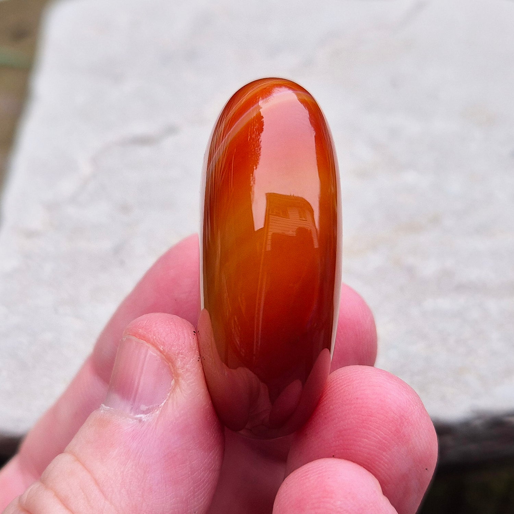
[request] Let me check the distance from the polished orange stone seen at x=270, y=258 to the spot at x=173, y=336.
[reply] 0.027 m
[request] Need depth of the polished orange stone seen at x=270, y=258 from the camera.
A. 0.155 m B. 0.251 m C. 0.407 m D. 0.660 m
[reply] A.
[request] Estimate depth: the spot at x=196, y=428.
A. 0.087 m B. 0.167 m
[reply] B.
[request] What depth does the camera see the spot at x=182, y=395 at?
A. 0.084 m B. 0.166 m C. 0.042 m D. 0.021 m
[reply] B.
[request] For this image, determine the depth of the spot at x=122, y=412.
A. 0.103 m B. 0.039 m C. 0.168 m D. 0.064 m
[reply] C.
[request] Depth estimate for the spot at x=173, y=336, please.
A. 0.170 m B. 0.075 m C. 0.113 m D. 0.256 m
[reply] A.
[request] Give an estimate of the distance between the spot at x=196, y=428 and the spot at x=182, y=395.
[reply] 0.007 m
